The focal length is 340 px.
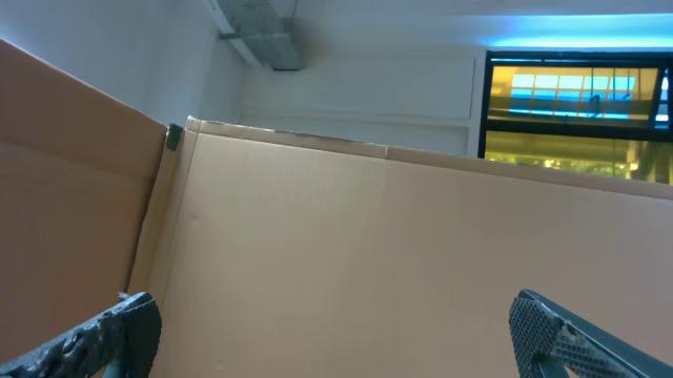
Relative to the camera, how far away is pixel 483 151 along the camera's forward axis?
2570mm

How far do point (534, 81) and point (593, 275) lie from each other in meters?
2.375

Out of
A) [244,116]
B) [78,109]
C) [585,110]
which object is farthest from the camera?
[244,116]

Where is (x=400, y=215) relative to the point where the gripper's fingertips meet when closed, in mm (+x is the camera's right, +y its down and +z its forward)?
(141, 25, 670)

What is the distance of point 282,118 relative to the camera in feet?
9.744

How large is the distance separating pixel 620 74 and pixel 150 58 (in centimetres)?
341.6

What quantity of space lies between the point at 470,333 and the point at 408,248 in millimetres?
209

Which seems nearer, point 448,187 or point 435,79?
point 448,187

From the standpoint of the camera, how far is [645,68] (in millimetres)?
2442

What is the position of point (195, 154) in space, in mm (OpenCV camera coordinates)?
(-363, -89, 869)

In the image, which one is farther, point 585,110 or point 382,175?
point 585,110

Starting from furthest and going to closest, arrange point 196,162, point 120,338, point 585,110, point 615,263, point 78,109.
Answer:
point 585,110 > point 196,162 > point 615,263 > point 78,109 > point 120,338

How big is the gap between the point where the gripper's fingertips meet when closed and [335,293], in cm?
68.3

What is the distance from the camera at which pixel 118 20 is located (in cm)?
219.7

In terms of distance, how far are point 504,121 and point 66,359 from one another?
2.905 metres

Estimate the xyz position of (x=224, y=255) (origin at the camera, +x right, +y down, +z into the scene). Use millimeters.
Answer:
(-266, 156, 805)

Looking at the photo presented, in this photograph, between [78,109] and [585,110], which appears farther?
[585,110]

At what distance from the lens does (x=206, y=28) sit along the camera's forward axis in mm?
2711

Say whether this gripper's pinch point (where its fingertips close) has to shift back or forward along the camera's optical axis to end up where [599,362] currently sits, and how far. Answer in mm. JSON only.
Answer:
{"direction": "back", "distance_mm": 30}

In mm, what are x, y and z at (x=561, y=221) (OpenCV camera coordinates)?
(476, 67, 719)

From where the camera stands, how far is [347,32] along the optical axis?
280.4 centimetres

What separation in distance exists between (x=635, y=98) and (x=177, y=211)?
10.086ft

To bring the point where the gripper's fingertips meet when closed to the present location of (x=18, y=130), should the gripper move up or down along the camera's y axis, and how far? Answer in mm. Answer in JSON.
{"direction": "up", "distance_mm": 128}

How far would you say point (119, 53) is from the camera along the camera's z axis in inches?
87.38

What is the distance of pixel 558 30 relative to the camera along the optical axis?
2380 mm

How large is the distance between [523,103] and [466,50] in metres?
0.613

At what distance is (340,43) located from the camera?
293.8 cm
